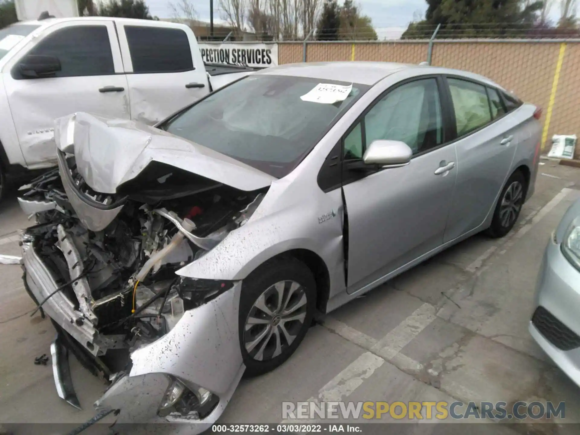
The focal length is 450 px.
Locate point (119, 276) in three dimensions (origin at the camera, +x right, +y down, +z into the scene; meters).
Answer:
(-0.96, 0.33, 2.49)

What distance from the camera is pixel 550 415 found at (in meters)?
2.45

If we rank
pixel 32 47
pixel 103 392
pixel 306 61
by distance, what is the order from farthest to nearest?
pixel 306 61
pixel 32 47
pixel 103 392

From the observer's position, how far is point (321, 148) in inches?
104

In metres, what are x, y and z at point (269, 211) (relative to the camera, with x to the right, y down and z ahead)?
(-0.11, -0.03, 2.35)

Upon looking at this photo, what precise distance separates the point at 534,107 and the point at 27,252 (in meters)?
4.71

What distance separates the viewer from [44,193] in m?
2.97

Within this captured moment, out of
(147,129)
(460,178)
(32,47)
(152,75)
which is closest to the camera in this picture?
(147,129)

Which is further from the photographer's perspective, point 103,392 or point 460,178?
point 460,178

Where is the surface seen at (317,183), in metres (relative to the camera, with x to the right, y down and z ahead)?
(0.16, -0.20, 2.57)

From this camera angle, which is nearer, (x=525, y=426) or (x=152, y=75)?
(x=525, y=426)

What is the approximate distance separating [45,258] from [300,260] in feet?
5.04

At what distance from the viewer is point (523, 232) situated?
4766mm

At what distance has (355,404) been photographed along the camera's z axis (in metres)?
2.50

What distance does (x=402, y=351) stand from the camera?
291cm

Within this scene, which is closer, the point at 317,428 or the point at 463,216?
the point at 317,428

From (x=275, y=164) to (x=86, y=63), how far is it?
12.5ft

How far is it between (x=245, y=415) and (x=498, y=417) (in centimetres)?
138

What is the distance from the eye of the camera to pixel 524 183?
4.51 meters

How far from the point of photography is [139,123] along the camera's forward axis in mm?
3064

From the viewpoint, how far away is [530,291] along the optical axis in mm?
3658

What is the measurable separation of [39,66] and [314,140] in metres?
3.69

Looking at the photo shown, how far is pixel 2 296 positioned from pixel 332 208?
265 cm
